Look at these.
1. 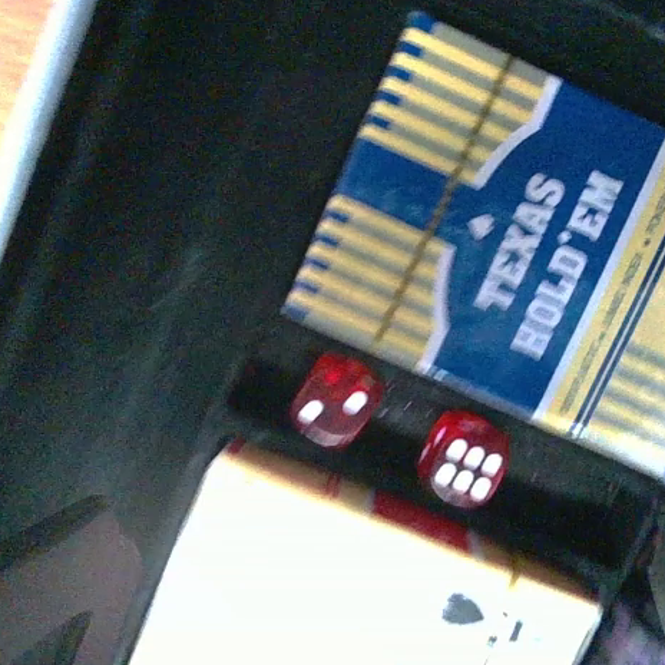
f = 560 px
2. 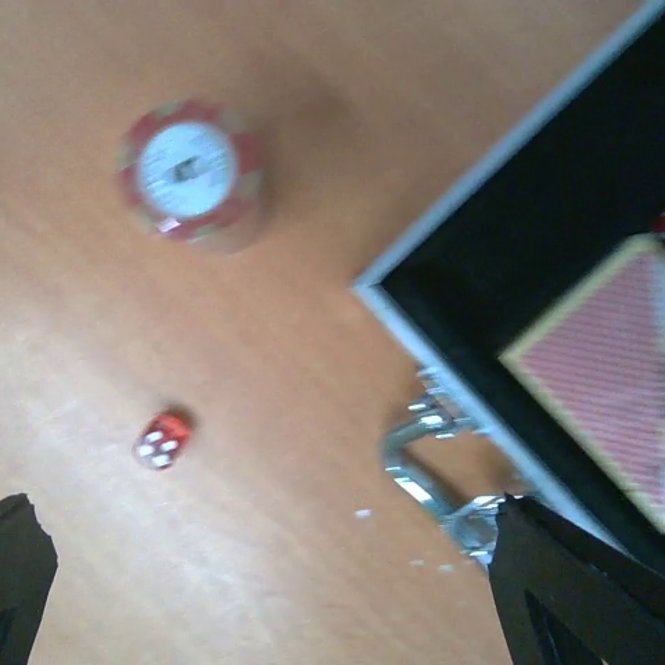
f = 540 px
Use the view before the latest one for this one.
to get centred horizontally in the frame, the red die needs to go left.
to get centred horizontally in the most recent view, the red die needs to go right.
